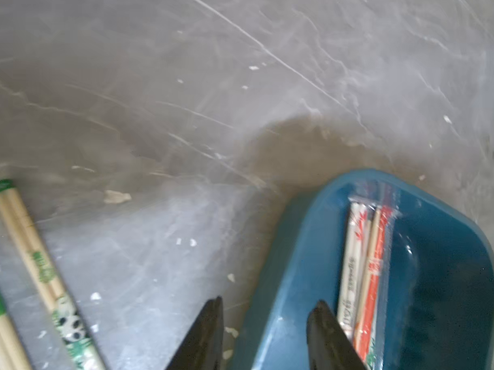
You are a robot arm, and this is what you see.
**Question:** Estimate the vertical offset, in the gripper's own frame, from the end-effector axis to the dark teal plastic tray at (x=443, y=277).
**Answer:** down 8.8 cm

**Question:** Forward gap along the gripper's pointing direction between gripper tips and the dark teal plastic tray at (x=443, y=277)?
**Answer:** 9.4 cm

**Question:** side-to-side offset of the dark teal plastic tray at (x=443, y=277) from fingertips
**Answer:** right 14.9 cm

